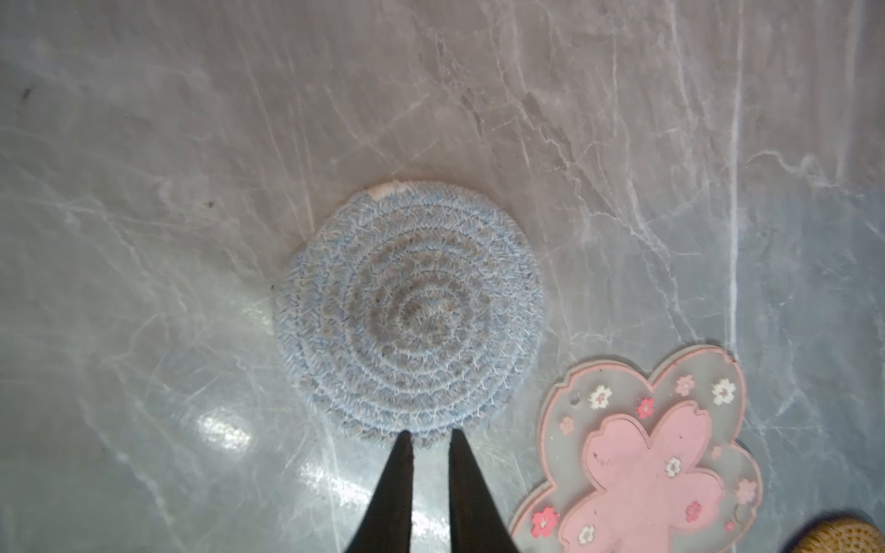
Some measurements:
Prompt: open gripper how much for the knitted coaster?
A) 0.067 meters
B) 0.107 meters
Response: B) 0.107 meters

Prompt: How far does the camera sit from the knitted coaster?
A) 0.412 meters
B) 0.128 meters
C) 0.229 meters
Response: B) 0.128 meters

